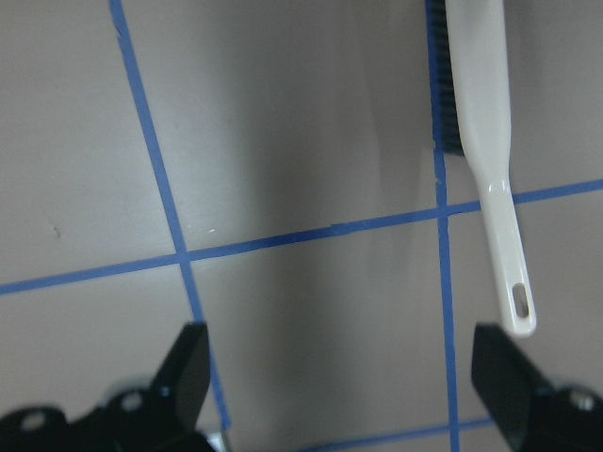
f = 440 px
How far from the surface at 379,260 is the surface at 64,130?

As the crow flies, the surface at 64,130 to the surface at 379,260 is 29.3 cm.

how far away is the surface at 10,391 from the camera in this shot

In camera coordinates, the surface at 10,391 has a depth of 43.5 cm.

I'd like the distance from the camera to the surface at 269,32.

The camera sees the surface at 269,32 at a depth of 34.6 cm.

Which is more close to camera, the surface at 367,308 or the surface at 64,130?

Depth-wise, of the surface at 367,308 and the surface at 64,130, the nearer is the surface at 64,130.

